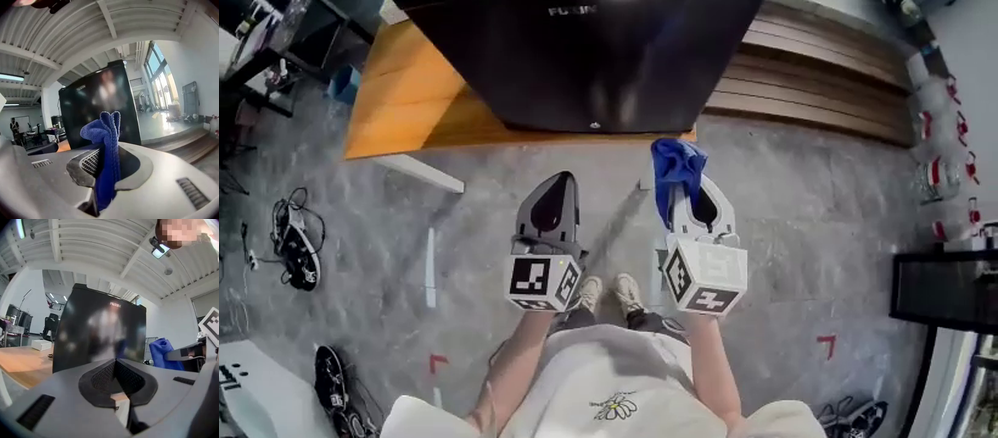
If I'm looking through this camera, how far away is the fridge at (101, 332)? 0.26 meters.
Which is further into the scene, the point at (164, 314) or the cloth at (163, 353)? The point at (164, 314).
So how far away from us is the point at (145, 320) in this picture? 0.34 meters.
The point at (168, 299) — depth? 1.80 meters.
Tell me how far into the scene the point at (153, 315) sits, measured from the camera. 2.49 meters.
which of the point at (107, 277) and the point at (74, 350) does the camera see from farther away The point at (107, 277).
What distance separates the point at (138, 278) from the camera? 1.60 meters.
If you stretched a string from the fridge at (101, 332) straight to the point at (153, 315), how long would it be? 3.06 meters.
